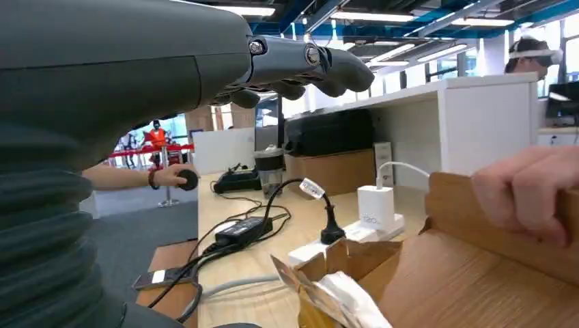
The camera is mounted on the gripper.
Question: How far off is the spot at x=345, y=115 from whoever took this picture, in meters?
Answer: About 0.760 meters

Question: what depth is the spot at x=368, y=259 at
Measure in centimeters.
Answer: About 26.8 centimeters

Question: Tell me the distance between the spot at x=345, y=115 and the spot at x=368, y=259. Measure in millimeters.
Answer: About 542 millimeters

